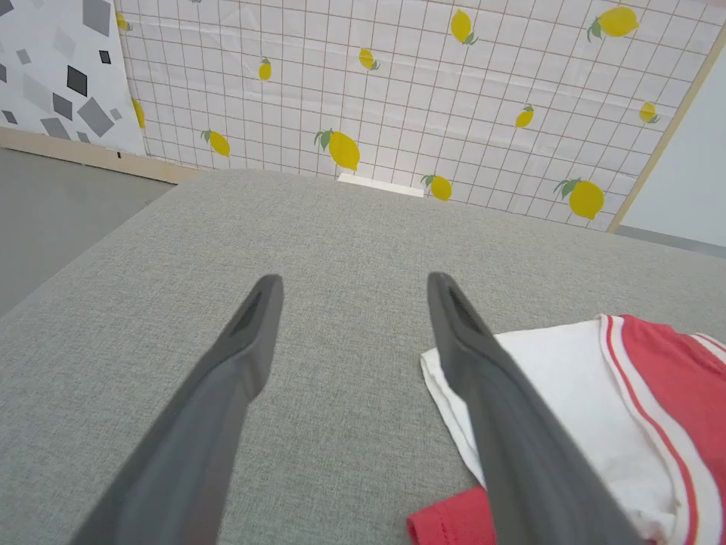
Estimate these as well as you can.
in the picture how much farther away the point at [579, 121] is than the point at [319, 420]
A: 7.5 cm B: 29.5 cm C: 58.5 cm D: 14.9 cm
C: 58.5 cm
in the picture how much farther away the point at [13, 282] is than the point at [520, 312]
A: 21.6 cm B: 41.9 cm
B: 41.9 cm
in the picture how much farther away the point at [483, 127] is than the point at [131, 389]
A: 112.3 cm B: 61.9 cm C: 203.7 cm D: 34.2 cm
B: 61.9 cm
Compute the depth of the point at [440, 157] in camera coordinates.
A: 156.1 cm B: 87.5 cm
B: 87.5 cm
